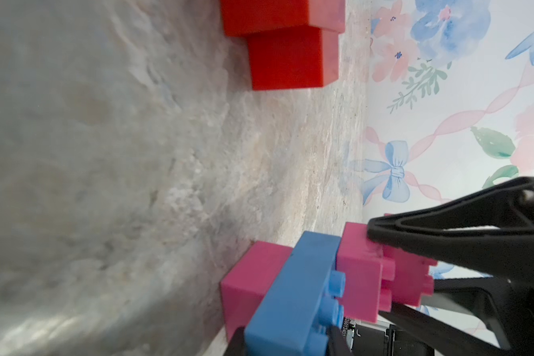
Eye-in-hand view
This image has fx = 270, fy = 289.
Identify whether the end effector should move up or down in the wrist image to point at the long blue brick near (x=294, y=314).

up

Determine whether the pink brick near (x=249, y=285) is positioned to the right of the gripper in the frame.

no

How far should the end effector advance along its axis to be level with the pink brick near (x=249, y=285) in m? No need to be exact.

0.01

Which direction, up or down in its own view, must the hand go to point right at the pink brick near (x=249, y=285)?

up

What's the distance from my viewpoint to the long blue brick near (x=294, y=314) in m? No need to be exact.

0.09

